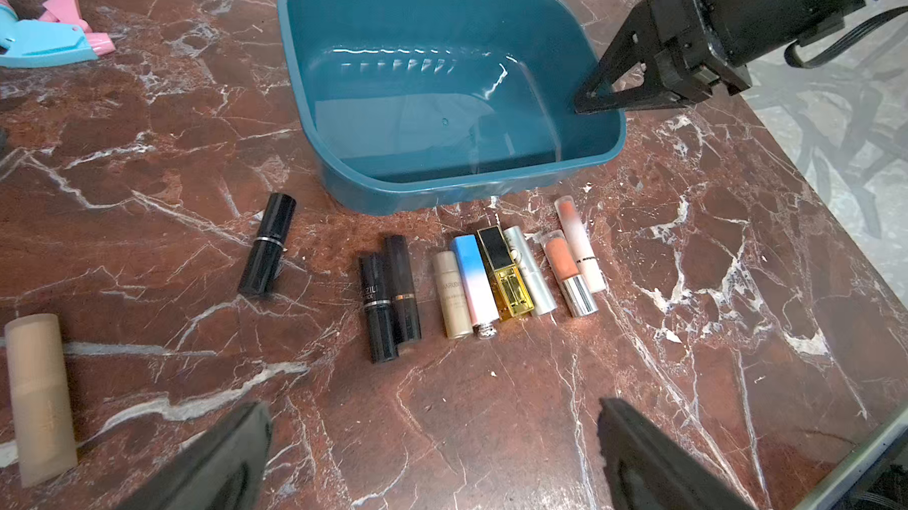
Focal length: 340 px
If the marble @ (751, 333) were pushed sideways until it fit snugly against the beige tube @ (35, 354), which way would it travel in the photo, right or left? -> left
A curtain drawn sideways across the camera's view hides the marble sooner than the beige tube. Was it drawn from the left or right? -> right
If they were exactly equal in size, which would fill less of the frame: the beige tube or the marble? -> the marble
